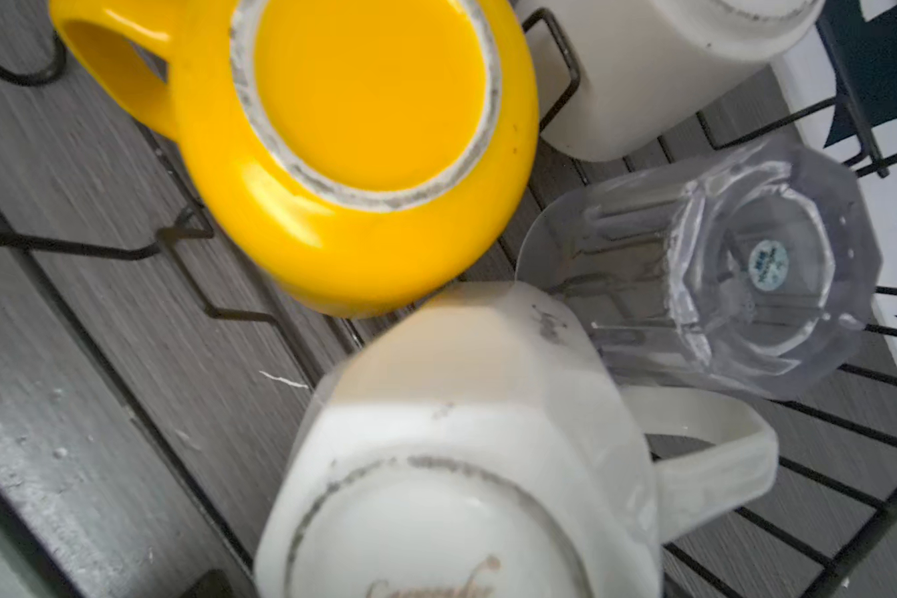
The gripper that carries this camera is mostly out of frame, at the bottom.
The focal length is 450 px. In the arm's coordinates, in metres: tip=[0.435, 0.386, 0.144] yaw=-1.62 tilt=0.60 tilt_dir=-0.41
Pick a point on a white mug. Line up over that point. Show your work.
White mug: at (480, 507)
Spot straight below the gripper: (443, 590)
Offset right in the image ≈ -0.004 m
Offset up in the image ≈ 0.026 m
Image right, in the arm's axes = (cos(yaw), sin(yaw)) = (cos(-1.62), sin(-1.62)) = (-0.049, -0.999)
Image up, in the arm's axes = (-sin(yaw), cos(yaw)) = (0.999, -0.049)
Move = offset right * image right + offset up * image up = -0.004 * (-0.049, -0.999) + 0.026 * (0.999, -0.049) = (0.026, 0.003) m
Goal = tip + move = (0.435, 0.386) + (0.026, 0.003) = (0.461, 0.389) m
Length of the move = sqrt(0.026^2 + 0.003^2) = 0.026 m
Already lined up (within 0.02 m)? 0.026 >= 0.02, so no
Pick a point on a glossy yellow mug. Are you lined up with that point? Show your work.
Glossy yellow mug: at (341, 103)
Spot straight below the gripper: (443, 590)
Offset right in the image ≈ -0.023 m
Offset up in the image ≈ 0.088 m
Image right, in the arm's axes = (cos(yaw), sin(yaw)) = (cos(-1.62), sin(-1.62)) = (-0.049, -0.999)
Image up, in the arm's axes = (-sin(yaw), cos(yaw)) = (0.999, -0.049)
Move = offset right * image right + offset up * image up = -0.023 * (-0.049, -0.999) + 0.088 * (0.999, -0.049) = (0.089, 0.019) m
Goal = tip + move = (0.435, 0.386) + (0.089, 0.019) = (0.524, 0.405) m
Length of the move = sqrt(0.089^2 + 0.019^2) = 0.091 m
Lined up (within 0.02 m)? 0.091 >= 0.02, so no
